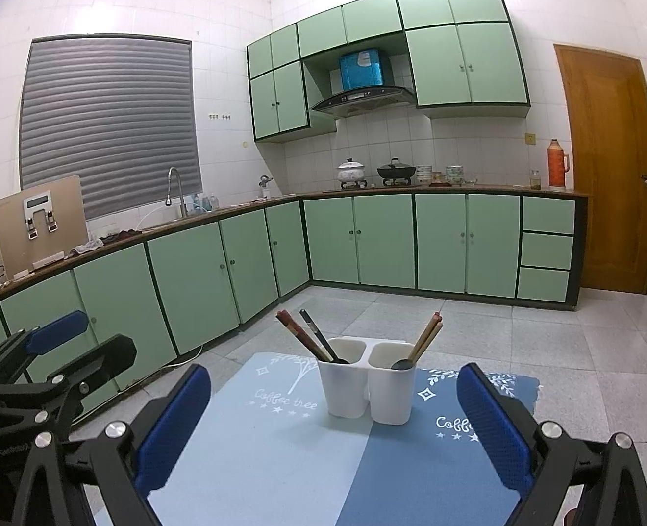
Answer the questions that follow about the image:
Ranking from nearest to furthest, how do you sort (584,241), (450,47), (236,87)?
(584,241), (450,47), (236,87)

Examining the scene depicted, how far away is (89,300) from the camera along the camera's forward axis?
1117 mm

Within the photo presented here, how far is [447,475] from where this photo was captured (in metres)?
0.310

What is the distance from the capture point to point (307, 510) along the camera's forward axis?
29.1 cm

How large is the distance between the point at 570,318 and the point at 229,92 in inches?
127.72

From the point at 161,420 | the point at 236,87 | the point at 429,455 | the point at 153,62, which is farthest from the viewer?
the point at 236,87

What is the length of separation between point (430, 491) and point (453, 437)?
109mm

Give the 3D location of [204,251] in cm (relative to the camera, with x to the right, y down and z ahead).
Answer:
(-70.1, -7.7, 168.0)

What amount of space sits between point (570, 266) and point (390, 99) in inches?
69.91

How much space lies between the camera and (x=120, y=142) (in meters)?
1.610

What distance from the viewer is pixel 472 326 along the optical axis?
160.4cm

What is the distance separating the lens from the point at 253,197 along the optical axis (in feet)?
8.940

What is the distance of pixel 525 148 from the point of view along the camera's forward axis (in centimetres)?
182.5

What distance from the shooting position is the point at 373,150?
253.1 cm

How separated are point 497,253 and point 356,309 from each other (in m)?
1.045

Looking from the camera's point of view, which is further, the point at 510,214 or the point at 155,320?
the point at 510,214

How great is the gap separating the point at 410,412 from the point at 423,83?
2046mm

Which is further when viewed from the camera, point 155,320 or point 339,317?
point 339,317

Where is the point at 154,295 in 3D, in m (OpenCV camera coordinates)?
(-0.915, 0.160, 1.432)

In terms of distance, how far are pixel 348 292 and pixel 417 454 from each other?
6.595ft

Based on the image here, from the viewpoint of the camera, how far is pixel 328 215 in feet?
7.751

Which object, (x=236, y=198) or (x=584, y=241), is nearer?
(x=584, y=241)

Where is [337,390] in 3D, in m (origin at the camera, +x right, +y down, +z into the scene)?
(0.022, 0.200, 0.440)
